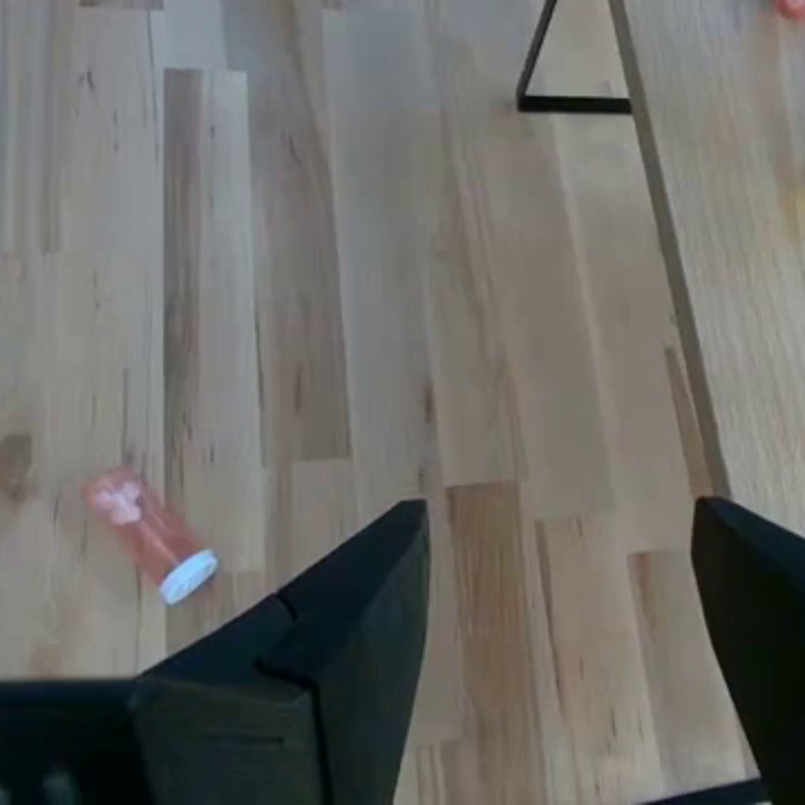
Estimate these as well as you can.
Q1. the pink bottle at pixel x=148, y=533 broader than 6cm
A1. no

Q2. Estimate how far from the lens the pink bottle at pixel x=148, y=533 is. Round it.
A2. Looks like 0.33m.

